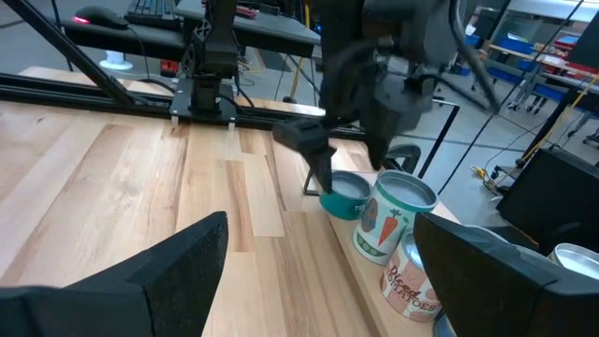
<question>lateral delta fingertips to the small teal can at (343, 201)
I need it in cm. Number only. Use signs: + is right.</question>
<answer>4.8</answer>
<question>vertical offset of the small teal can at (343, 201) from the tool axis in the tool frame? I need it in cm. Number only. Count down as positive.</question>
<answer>11.7</answer>
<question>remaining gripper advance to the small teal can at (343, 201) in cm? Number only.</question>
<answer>25.1</answer>
